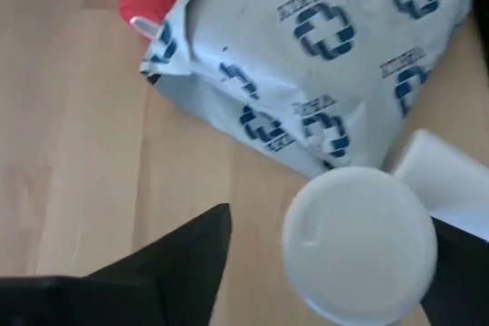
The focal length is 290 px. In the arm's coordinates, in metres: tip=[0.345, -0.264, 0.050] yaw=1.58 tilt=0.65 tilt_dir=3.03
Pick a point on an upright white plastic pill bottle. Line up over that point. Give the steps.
Upright white plastic pill bottle: at (358, 244)
Going straight down, the gripper lands at: (313, 216)
Offset right in the picture ≈ 0.005 m
Offset up in the picture ≈ -0.011 m
Picture right, in the arm's axes = (cos(yaw), sin(yaw)) = (cos(1.58), sin(1.58)) = (-0.009, 1.000)
Picture up, in the arm's axes = (-sin(yaw), cos(yaw)) = (-1.000, -0.009)
Move = offset right × picture right + offset up × picture up = 0.005 × (-0.009, 1.000) + (-0.011) × (-1.000, -0.009) = (0.011, 0.005) m
Goal = tip + move = (0.345, -0.264) + (0.011, 0.005) = (0.356, -0.259) m
Length of the move = √(0.011² + 0.005²) = 0.012 m
Already lined up (within 0.02 m)? 0.012 < 0.02, so yes
